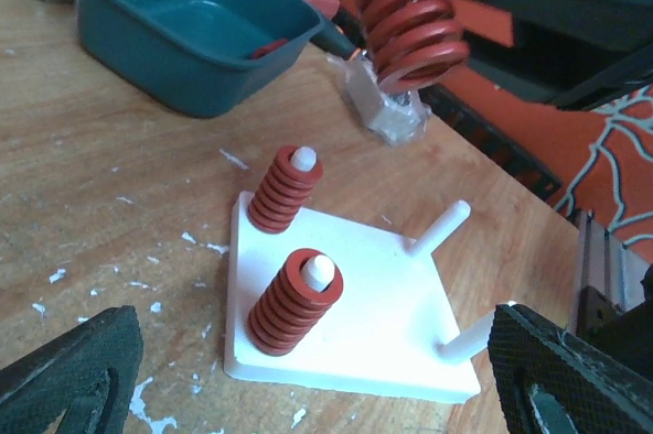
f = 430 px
How far off is the white peg board seen at [382, 314] from the hand's fingertips? I need it in cm. Leave out the unit. 18.7
